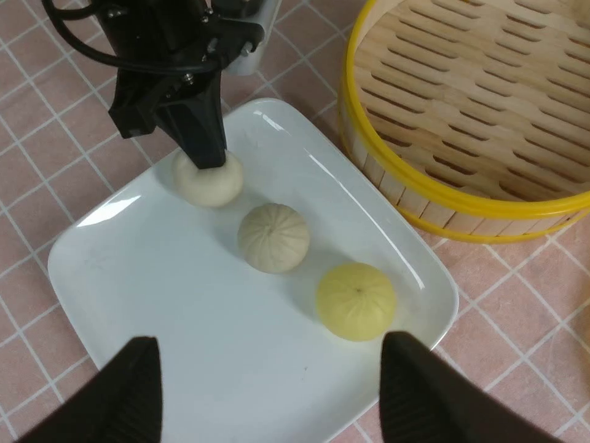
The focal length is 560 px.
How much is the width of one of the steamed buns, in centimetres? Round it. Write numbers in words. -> five centimetres
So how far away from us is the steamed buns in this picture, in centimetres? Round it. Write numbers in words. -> thirty-nine centimetres
